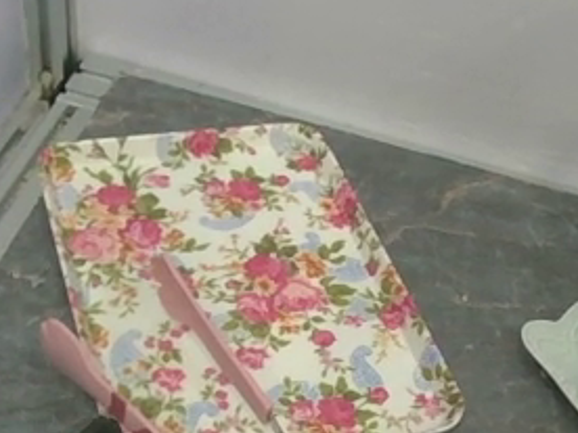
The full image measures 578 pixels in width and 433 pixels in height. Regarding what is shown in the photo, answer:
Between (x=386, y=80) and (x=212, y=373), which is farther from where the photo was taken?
(x=386, y=80)

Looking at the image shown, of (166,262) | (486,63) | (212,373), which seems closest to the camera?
(212,373)

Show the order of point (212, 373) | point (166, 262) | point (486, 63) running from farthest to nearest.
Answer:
point (486, 63) → point (166, 262) → point (212, 373)

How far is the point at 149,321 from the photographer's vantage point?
579mm

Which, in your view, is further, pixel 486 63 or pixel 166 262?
pixel 486 63

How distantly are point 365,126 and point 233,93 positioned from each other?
11.3 cm

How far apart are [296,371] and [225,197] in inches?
6.32

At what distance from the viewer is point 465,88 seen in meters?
0.738

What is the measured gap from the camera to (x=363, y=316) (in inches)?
23.78

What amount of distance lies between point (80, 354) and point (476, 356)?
256mm

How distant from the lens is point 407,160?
741 mm

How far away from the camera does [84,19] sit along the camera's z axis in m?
0.788

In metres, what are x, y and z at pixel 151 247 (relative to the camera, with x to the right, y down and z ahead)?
(-0.090, 0.023, 0.626)

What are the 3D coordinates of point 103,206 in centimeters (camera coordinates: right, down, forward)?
(-12.6, -0.5, 65.0)

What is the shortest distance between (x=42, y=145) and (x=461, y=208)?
32.3 centimetres

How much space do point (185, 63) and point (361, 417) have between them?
0.369 meters

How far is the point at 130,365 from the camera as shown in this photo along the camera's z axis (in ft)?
1.816

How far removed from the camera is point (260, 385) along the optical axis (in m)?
0.551

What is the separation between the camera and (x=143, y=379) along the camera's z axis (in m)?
0.546

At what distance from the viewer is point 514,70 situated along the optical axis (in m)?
0.717

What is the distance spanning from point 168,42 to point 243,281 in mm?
259

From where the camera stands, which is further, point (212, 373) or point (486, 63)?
point (486, 63)

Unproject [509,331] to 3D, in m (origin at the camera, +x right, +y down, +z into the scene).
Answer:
(0.155, 0.080, 0.617)
